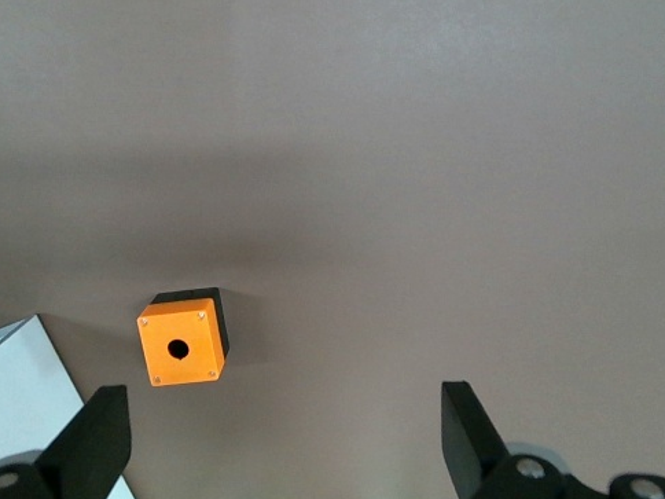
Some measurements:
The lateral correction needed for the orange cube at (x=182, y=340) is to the left.
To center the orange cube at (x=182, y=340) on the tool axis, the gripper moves 12.5 centimetres to the left and 12.6 centimetres down.
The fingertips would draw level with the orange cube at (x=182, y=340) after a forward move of 35.8 centimetres.
